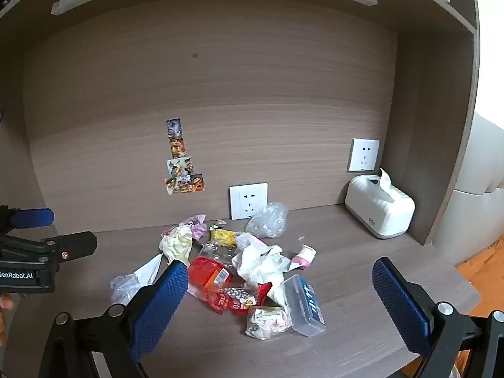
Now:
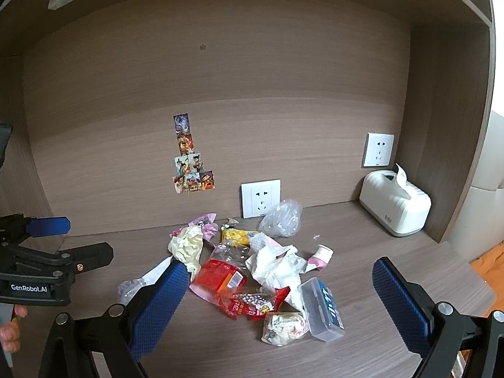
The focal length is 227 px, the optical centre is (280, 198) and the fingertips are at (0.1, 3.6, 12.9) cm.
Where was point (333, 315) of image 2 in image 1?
[314, 310]
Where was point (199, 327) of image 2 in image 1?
[187, 320]
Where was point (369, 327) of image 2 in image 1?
[351, 323]
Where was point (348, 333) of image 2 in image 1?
[329, 328]
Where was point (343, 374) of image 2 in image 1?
[327, 366]
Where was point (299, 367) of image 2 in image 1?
[282, 359]
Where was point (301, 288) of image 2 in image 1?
[284, 285]
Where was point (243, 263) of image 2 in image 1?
[230, 261]
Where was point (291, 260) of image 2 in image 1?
[276, 259]
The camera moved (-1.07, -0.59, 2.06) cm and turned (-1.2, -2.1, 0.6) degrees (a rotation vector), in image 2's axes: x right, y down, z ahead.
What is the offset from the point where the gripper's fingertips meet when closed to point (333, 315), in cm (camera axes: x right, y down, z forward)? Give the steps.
Same point in image 1: (314, 310)
Lens distortion: too large to triangulate
Depth by eye ≈ 25.9 cm
Right of the camera ≈ 6.9 cm
Down from the camera ≈ 15.1 cm
Offset = (right, down, depth) − fingertips = (6.9, 15.1, 25.9) − (0.1, 3.6, 12.9) = (6.8, 11.5, 13.0) cm
Between the fingers? no
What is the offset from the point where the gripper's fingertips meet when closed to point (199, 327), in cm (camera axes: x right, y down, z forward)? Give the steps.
Same point in image 1: (187, 320)
Lens distortion: large, but it mostly cancels out here
With the camera's turn undone = (187, 320) rotated by (1.2, 2.1, -0.6) degrees = (199, 313)
Disparity in y = 313 − 327 = -14 px
Pixels from centre = 313 − 198 = 115 px
Depth = (focal length × move down − pixels from centre × move ahead) ÷ disparity = (227 × (-0.59) − 115 × 2.06) ÷ (-14) = (-133.93 − 236.9) ÷ (-14) = -370.83 ÷ (-14) = 26.5 cm
Right of the camera ≈ -11.3 cm
Down from the camera ≈ 18.1 cm
Offset = (right, down, depth) − fingertips = (-11.3, 18.1, 26.5) − (0.1, 3.6, 12.9) = (-11.4, 14.5, 13.6) cm
Between the fingers? no
